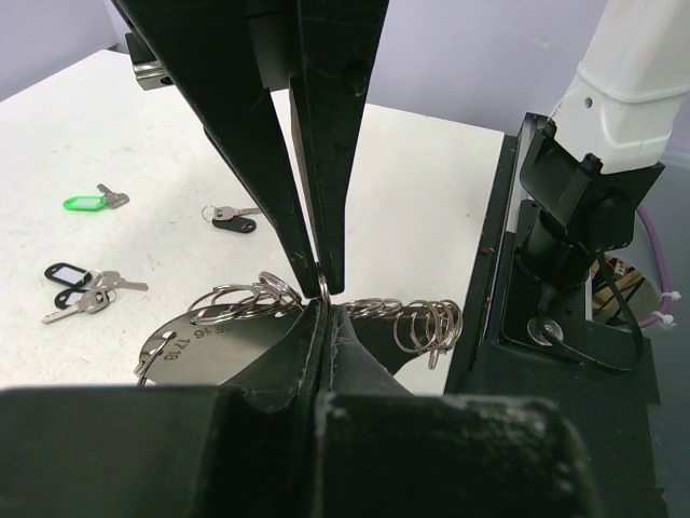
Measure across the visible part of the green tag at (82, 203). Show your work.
Physical size ≈ 4.9 cm
Edge pixels: (63, 203), (106, 203)
Size in pixels = 106 - 63 = 43 px
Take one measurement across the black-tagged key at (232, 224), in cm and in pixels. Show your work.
Physical size ≈ 4.6 cm
Edge pixels: (212, 224), (256, 224)
Size in pixels = 256 - 212 = 44 px
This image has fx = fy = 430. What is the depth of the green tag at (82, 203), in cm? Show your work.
Distance = focal length × physical size / size in pixels = 430 × 4.9 / 43 = 49.0 cm
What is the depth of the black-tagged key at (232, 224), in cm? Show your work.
Distance = focal length × physical size / size in pixels = 430 × 4.6 / 44 = 45.0 cm
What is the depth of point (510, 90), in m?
0.599
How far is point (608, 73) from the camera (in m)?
0.264
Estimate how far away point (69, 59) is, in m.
0.706
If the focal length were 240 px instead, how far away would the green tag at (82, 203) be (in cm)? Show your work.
Distance = focal length × physical size / size in pixels = 240 × 4.9 / 43 = 27.3 cm
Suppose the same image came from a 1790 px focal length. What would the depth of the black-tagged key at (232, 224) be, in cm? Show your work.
Distance = focal length × physical size / size in pixels = 1790 × 4.6 / 44 = 187.1 cm
